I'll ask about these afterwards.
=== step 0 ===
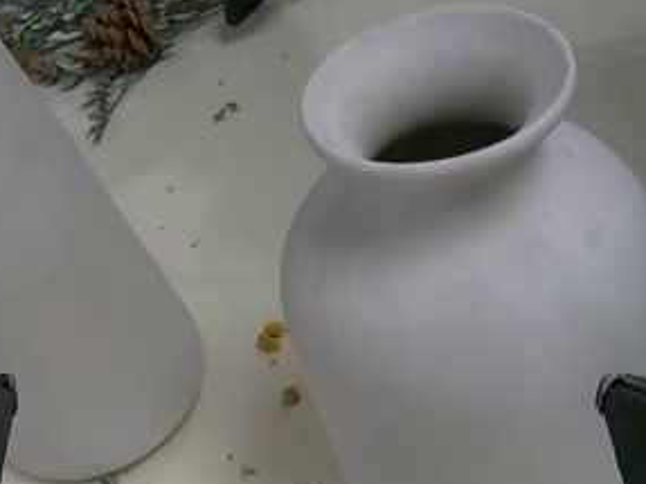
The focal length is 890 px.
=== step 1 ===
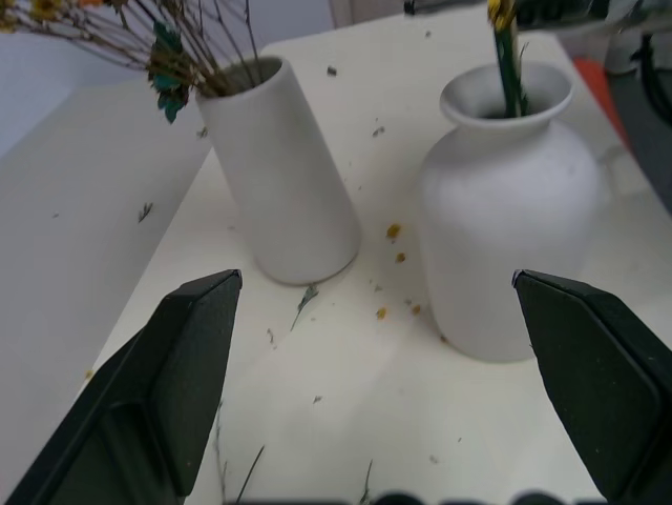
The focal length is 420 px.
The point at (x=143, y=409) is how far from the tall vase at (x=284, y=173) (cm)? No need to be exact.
19 cm
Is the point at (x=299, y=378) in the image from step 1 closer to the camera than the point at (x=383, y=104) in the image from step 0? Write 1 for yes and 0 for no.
0
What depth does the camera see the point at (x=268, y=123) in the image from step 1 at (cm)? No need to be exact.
22 cm
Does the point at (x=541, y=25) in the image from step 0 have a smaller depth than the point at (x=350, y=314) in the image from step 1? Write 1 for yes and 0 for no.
1
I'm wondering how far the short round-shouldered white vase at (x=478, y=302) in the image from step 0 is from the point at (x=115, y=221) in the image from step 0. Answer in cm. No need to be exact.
14 cm
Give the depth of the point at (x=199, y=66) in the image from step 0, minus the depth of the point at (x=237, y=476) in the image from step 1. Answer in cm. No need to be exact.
24 cm
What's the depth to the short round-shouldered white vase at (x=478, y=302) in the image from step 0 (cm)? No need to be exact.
15 cm
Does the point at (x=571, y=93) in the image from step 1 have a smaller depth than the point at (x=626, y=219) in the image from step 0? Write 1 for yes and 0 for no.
1
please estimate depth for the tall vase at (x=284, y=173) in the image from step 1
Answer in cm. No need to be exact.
23 cm
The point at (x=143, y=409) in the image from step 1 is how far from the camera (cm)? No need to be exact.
6 cm
